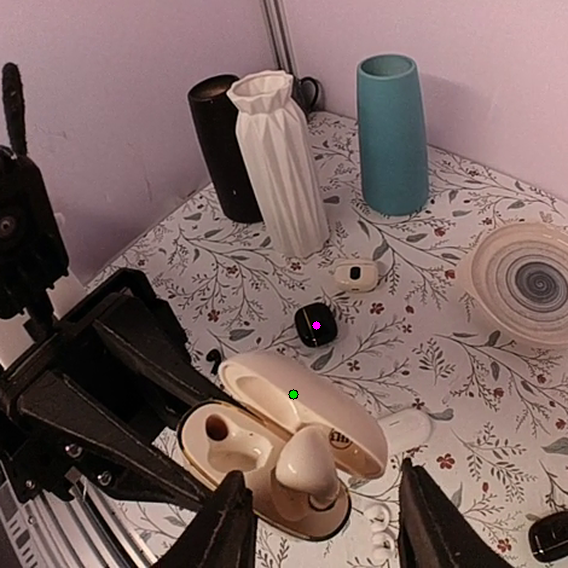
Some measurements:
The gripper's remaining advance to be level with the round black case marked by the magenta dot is 33 centimeters.
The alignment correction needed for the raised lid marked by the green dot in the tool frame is 1 centimeter left and 2 centimeters up.
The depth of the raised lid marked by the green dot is 10 centimeters.
